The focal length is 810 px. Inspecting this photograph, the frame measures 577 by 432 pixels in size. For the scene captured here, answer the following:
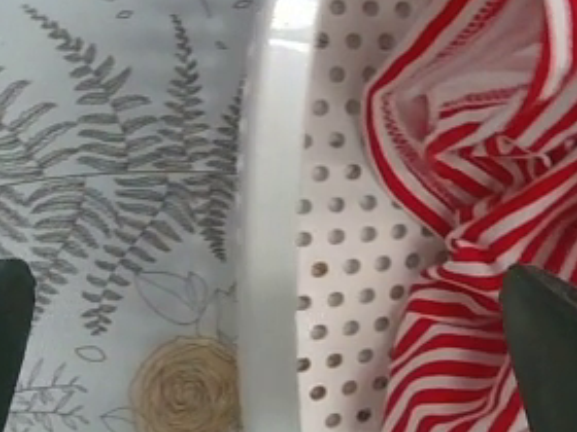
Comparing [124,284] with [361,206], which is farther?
[361,206]

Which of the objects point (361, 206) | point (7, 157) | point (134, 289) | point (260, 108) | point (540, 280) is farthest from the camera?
point (361, 206)

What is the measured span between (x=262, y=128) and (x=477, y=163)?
0.108 meters

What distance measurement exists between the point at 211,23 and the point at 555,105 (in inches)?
4.11

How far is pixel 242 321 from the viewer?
0.569ft

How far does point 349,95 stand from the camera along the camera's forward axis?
0.268 metres

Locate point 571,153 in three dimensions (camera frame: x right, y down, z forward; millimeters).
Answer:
(85, -19, 244)

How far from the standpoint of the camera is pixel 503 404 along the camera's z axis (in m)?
0.256

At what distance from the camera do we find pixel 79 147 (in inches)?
9.32

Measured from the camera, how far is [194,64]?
0.247 metres

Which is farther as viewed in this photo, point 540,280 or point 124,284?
point 124,284

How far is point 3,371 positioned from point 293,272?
62 mm

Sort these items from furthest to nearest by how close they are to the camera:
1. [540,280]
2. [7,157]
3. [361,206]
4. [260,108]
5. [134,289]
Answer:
[361,206], [134,289], [7,157], [260,108], [540,280]

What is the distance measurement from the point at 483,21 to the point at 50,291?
0.482ft

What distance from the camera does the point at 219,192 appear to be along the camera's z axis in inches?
10.08

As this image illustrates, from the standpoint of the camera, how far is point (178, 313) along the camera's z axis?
25.7 centimetres

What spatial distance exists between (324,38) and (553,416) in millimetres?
164

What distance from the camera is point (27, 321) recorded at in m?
0.152

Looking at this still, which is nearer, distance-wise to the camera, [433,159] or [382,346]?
[433,159]

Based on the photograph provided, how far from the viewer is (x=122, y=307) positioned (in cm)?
24.9

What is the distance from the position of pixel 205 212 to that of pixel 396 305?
0.256 feet

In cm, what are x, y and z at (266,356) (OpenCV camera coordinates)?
(-0.5, 3.0, 17.3)

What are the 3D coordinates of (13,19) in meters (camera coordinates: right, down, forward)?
(-0.078, -0.056, 0.224)
